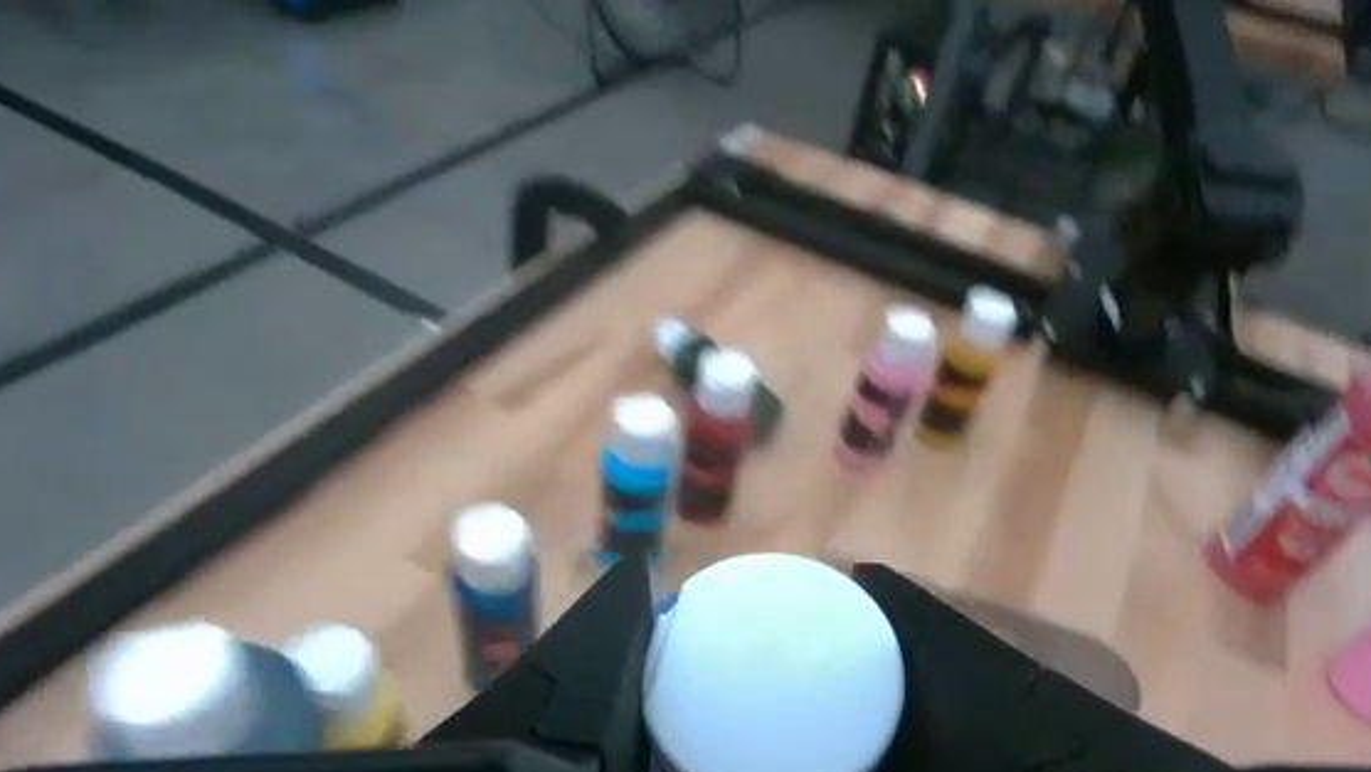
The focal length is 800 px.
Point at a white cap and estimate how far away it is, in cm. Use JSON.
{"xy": [777, 677], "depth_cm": 8.1}
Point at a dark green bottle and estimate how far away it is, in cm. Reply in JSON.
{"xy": [684, 344], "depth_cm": 50.5}
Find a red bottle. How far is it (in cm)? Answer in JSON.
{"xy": [1347, 469], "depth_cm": 39.3}
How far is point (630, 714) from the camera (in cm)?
7.6
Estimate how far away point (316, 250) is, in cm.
202.0
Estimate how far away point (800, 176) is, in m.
0.743
